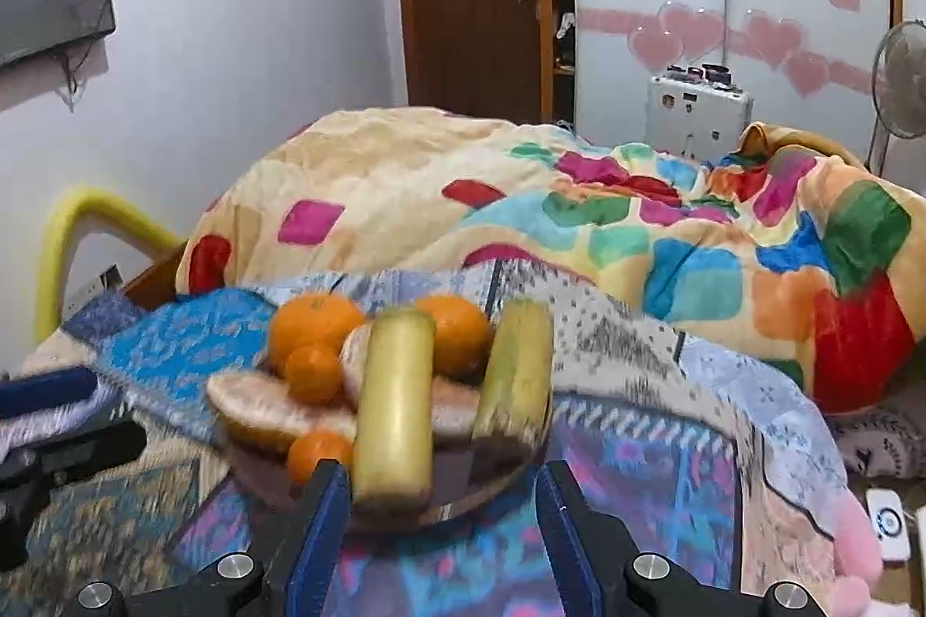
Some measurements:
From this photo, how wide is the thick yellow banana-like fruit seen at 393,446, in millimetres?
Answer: 35
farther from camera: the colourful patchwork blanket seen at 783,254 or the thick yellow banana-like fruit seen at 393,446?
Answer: colourful patchwork blanket
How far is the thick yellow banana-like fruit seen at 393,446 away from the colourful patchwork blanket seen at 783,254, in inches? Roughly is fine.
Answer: 24
